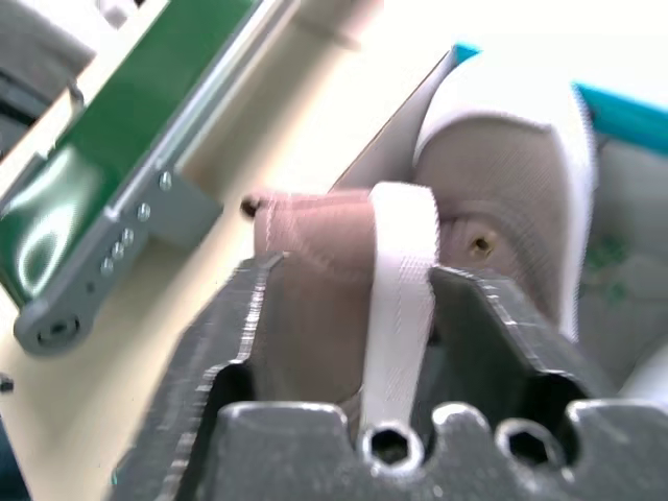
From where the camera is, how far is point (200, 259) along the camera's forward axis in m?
0.253

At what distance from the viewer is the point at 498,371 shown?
0.068 metres

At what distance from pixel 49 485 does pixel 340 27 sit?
337 mm

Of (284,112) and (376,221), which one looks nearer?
(376,221)

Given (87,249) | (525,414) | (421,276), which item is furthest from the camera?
(87,249)

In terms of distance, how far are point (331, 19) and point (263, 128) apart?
0.088 m

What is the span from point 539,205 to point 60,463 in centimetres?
29.2

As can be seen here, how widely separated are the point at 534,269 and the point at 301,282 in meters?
0.076

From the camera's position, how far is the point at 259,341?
0.215 ft

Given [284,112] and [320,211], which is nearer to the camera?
[320,211]

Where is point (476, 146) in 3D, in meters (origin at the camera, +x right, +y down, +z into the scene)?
(0.048, -0.034, 0.134)

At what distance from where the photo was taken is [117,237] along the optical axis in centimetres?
23.2

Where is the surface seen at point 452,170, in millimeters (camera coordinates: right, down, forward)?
(42, -27, 140)

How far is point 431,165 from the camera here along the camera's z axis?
0.145 metres

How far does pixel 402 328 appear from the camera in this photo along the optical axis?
0.354 feet

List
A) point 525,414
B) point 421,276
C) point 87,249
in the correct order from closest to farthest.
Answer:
point 525,414
point 421,276
point 87,249

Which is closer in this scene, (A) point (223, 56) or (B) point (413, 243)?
(B) point (413, 243)

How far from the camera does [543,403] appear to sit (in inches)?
2.39

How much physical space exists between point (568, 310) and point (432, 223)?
0.190 ft

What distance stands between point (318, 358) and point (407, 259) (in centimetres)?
3.7

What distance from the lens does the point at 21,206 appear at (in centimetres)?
25.4

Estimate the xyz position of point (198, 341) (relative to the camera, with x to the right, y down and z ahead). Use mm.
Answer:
(-20, 14, 63)

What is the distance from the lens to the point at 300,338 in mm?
113
